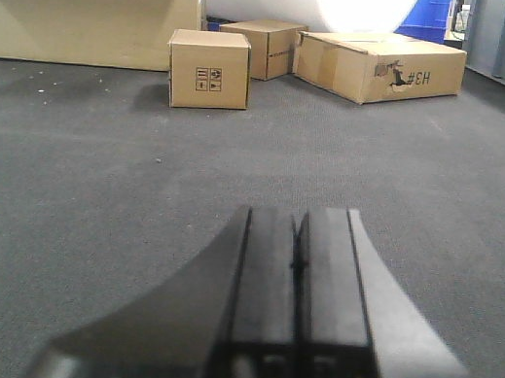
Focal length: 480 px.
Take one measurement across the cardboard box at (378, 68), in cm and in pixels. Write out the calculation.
Real size ≈ 32.6 cm
Opposite edges: (294, 67), (463, 70)
Size in pixels = √((463 − 294)² + (70 − 67)²) = 169 px
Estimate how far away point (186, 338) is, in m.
0.07
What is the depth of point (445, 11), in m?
1.40
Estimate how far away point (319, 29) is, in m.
1.05
